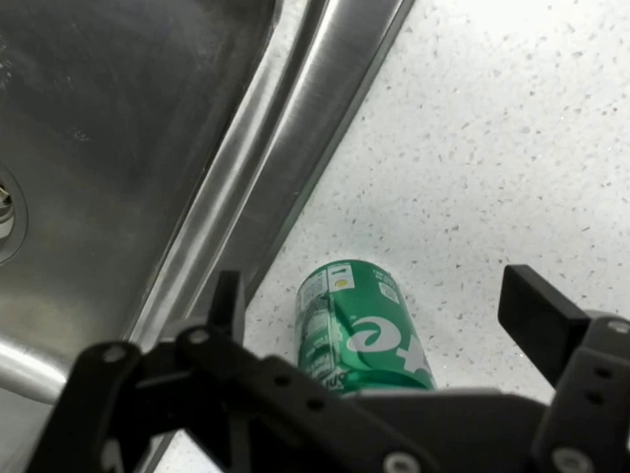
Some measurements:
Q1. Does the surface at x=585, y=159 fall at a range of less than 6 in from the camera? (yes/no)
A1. No

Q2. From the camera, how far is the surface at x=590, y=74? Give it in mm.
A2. Roughly 241 mm.

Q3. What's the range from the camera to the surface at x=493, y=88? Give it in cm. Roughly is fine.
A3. 24 cm, roughly.

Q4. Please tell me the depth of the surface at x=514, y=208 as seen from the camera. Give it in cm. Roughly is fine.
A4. Close to 26 cm.

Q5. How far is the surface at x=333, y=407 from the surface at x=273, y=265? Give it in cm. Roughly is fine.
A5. Around 18 cm, point to point.

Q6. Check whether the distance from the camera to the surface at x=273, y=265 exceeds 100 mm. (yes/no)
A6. Yes

